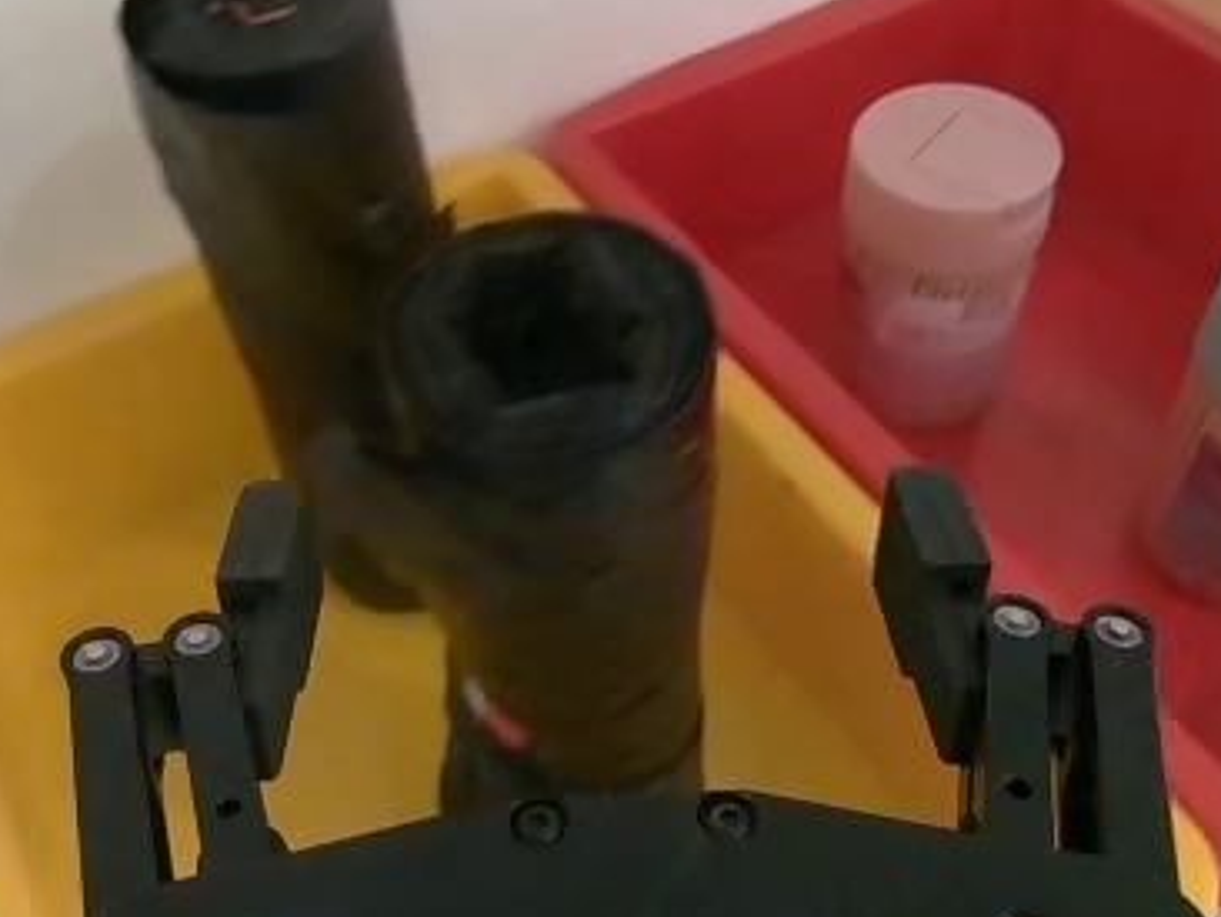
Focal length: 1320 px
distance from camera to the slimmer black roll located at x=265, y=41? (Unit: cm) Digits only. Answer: 22.0
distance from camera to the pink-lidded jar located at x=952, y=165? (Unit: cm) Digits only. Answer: 31.7
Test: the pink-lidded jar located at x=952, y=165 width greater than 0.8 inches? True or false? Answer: true
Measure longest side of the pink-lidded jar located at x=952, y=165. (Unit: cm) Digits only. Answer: 9.0
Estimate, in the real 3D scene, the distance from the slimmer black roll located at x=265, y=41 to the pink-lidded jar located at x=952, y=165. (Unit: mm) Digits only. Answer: 174
